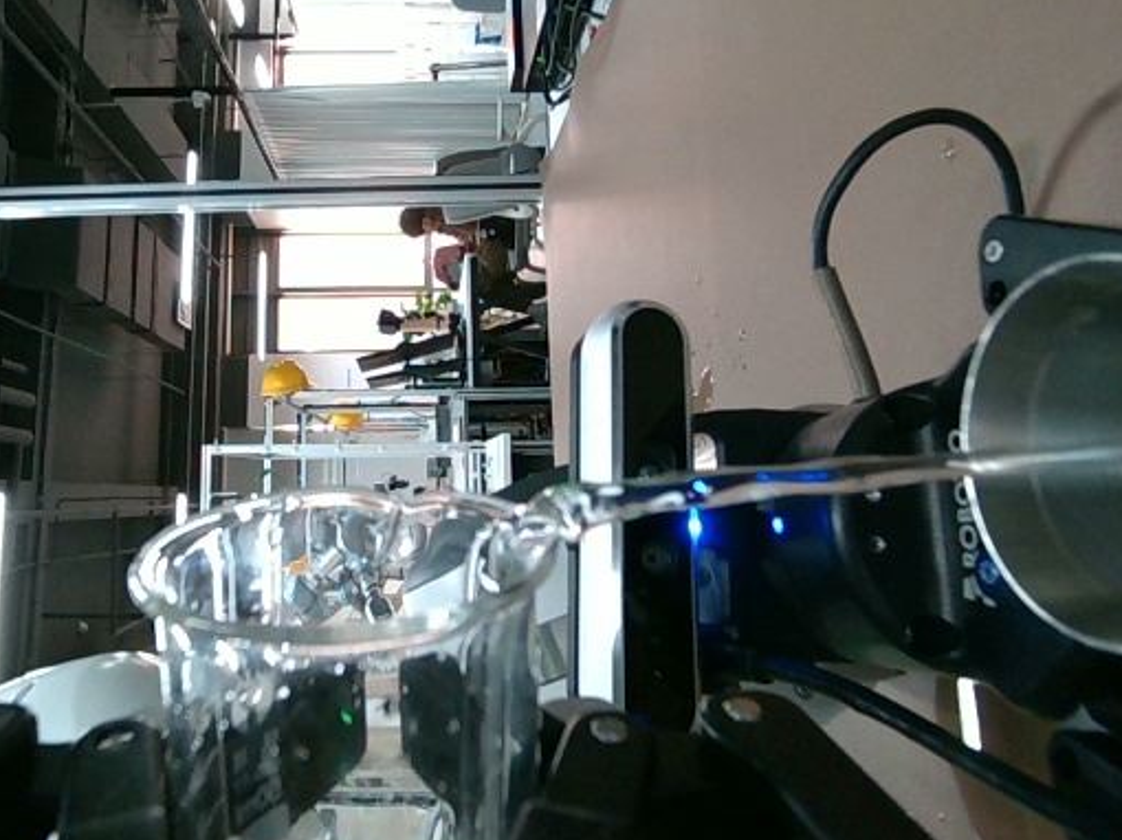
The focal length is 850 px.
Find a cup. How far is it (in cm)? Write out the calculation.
Pixel: (348, 647)
Edges: (163, 676), (535, 676)
Size in the image = 535 - 163 = 372 px
Physical size ≈ 4.5 cm
Depth = focal length * physical size / size in the image = 850 * 4.5 / 372 = 10.3 cm
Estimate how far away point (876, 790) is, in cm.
8.9
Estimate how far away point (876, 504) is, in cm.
18.0
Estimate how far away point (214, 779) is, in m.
0.10
